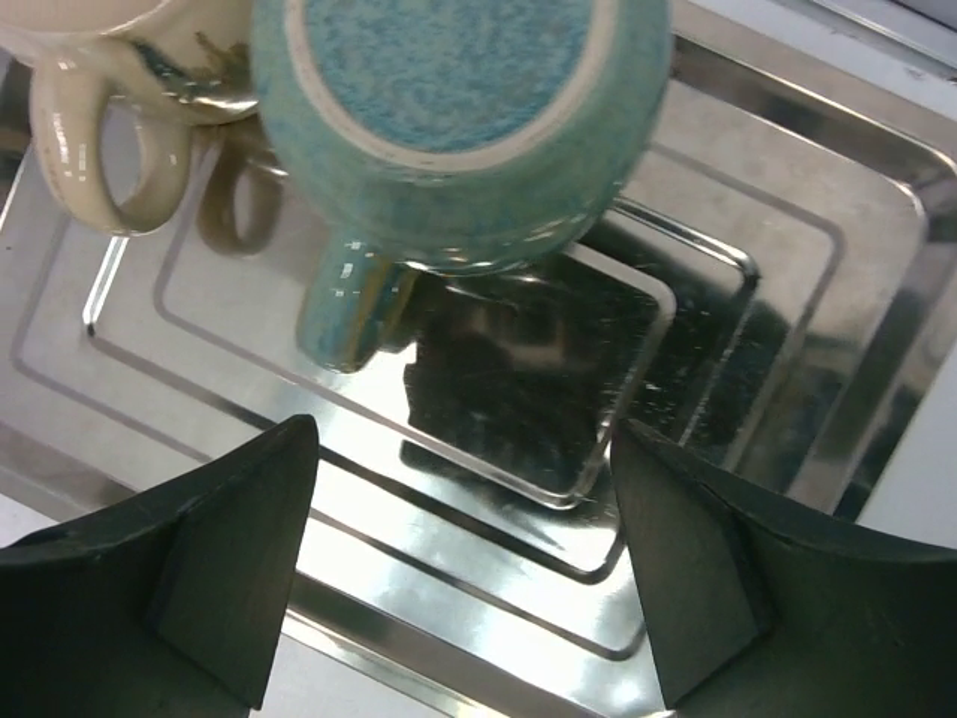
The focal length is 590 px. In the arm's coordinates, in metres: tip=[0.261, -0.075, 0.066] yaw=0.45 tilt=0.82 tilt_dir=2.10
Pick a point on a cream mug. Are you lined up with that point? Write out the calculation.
Cream mug: pixel (168, 56)
Going straight down, the gripper lands at: (482, 399)
Gap right in the picture: about -0.081 m
Gap up in the picture: about 0.099 m
Picture right, in the arm's axes = (cos(yaw), sin(yaw)) = (cos(0.45), sin(0.45)) = (0.900, 0.435)
Picture up, in the arm's axes = (-sin(yaw), cos(yaw)) = (-0.435, 0.900)
Move = gap right * picture right + gap up * picture up = -0.081 * (0.900, 0.435) + 0.099 * (-0.435, 0.900) = (-0.116, 0.054) m
Target = tip + move = (0.261, -0.075) + (-0.116, 0.054) = (0.145, -0.021) m
Length of the move = sqrt((-0.116)^2 + 0.054^2) = 0.128 m
Lined up (within 0.02 m)? 0.128 >= 0.02, so no
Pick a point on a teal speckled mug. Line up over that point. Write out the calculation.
Teal speckled mug: pixel (459, 135)
Going straight down, the gripper lands at: (482, 399)
Gap right in the picture: about 0.000 m
Gap up in the picture: about 0.068 m
Picture right, in the arm's axes = (cos(yaw), sin(yaw)) = (cos(0.45), sin(0.45)) = (0.900, 0.435)
Picture up, in the arm's axes = (-sin(yaw), cos(yaw)) = (-0.435, 0.900)
Move = gap right * picture right + gap up * picture up = 0.000 * (0.900, 0.435) + 0.068 * (-0.435, 0.900) = (-0.030, 0.061) m
Target = tip + move = (0.261, -0.075) + (-0.030, 0.061) = (0.231, -0.014) m
Length of the move = sqrt((-0.030)^2 + 0.061^2) = 0.068 m
Lined up to begin with (within 0.02 m)? 0.068 >= 0.02, so no
